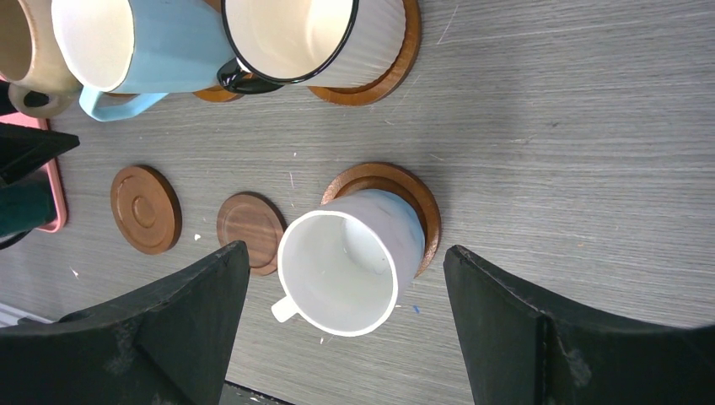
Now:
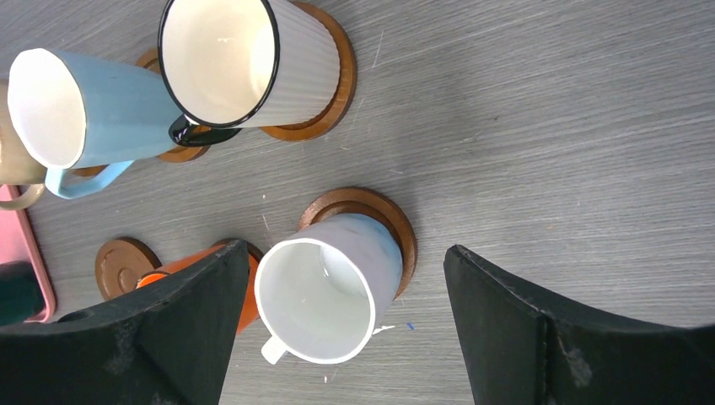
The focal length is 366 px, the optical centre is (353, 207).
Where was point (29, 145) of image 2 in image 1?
[69, 59]
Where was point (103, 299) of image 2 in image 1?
[114, 221]
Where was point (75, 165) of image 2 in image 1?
[114, 90]
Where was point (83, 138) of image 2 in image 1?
[127, 64]
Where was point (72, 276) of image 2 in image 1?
[86, 193]
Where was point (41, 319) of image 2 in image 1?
[52, 229]
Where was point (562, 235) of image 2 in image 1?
[591, 255]
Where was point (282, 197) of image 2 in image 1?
[314, 158]
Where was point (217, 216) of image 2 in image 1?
[243, 164]
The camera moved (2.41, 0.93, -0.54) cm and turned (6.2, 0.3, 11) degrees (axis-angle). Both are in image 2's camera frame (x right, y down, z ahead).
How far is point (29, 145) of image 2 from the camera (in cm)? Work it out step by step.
Same point in image 1: (69, 59)
Lens distortion: small
With the camera's turn undone = (69, 59) rotated by (-6.2, -0.3, -11) degrees = (55, 157)
Shift in x = 55 - 29 = 26 px
Pixels from centre = 55 - 353 = -298 px
Depth = (focal length · move right - pixels from centre · move ahead) / shift = (366 · 2.41 - (-298) · (-0.54)) / 26 = (882.06 - 160.92) / 26 = 721.14 / 26 = 27.7 cm
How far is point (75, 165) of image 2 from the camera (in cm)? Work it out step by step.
Same point in image 1: (114, 90)
Lens distortion: small
With the camera's turn undone = (114, 90) rotated by (-6.2, -0.3, -11) degrees = (103, 178)
Shift in x = 103 - 75 = 28 px
Pixels from centre = 103 - 353 = -250 px
Depth = (focal length · move right - pixels from centre · move ahead) / shift = (366 · 2.41 - (-250) · (-0.54)) / 28 = (882.06 - 135) / 28 = 747.06 / 28 = 26.7 cm
